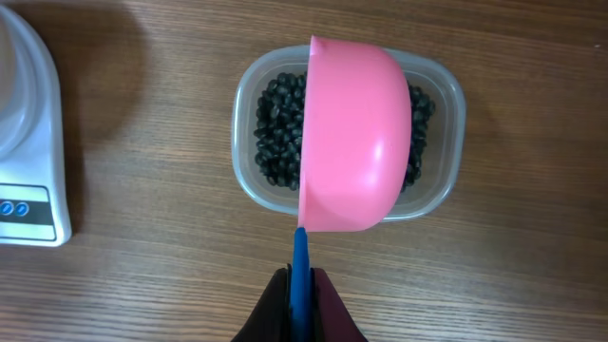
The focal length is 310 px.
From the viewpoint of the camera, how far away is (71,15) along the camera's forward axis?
0.27 m

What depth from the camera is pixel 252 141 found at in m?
0.23

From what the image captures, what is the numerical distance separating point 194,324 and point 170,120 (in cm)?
21.0

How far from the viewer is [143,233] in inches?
11.97

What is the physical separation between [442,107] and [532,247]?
19.2 cm

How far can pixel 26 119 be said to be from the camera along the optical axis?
0.841 feet

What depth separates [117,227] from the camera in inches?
11.95

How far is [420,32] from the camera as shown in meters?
0.27

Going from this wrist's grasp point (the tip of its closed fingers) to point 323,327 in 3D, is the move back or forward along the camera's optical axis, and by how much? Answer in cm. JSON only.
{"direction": "back", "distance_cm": 3.5}

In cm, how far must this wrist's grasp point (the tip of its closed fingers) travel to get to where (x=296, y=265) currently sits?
1.7

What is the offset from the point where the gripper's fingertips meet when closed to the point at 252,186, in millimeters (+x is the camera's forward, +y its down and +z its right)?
(126, -23, -35)

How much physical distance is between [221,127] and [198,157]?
1.43 inches

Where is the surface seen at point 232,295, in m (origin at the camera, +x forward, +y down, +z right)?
(0.313, 0.128, -0.070)

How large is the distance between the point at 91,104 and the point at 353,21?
0.25m

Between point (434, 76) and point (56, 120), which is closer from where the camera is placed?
point (434, 76)

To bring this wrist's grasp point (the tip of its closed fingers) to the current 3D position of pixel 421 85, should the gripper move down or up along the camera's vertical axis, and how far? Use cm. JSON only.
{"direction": "up", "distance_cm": 9.8}

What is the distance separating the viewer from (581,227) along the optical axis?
0.30 metres

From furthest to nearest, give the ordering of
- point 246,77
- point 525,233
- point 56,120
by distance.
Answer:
point 525,233 > point 56,120 > point 246,77

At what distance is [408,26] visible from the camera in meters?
0.27

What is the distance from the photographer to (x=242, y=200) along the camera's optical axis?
298 millimetres

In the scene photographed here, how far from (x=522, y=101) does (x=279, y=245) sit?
10.44 inches

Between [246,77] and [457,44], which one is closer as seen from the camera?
[246,77]

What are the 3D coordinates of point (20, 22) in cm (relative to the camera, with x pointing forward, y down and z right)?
(25.7, -12.5, -23.6)

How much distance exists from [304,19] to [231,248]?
0.741ft

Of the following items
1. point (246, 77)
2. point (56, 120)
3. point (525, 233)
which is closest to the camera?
point (246, 77)

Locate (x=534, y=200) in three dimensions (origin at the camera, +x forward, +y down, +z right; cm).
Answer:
(29.4, 2.9, 22.5)

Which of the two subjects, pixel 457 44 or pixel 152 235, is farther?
pixel 152 235
